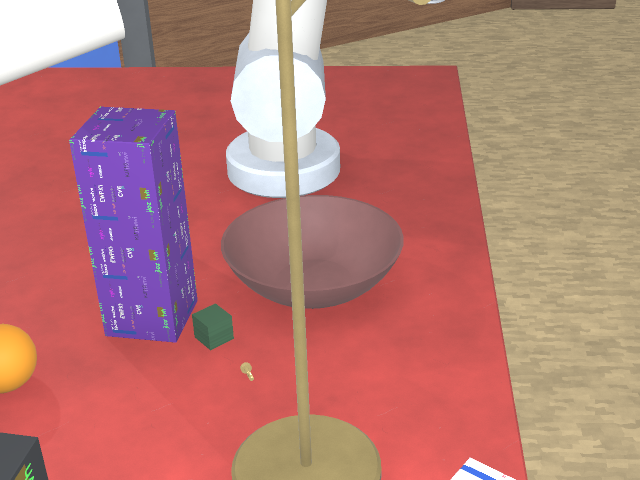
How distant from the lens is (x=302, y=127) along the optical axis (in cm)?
107.8

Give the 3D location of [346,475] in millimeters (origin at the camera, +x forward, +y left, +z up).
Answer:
(716, -20, -177)

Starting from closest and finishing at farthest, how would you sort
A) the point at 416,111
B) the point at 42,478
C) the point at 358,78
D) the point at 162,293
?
the point at 42,478
the point at 162,293
the point at 416,111
the point at 358,78

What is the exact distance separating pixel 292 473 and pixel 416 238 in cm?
38.0

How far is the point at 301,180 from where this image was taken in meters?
1.104

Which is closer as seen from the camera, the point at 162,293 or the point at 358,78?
the point at 162,293

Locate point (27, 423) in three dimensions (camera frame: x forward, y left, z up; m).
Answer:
(0.796, 0.245, -0.154)

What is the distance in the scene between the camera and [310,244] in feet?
3.295

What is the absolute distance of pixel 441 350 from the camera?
2.833 feet

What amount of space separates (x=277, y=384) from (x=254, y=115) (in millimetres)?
360

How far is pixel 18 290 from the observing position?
0.966 metres

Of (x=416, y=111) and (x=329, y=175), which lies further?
(x=416, y=111)

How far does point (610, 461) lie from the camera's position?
1.647 metres

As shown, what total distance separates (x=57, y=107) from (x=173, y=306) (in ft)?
1.991

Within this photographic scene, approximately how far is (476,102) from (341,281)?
2.125 meters

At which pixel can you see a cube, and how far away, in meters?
(212, 326), 0.863 meters

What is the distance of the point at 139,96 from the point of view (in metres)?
1.390

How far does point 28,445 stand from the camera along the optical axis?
630 millimetres
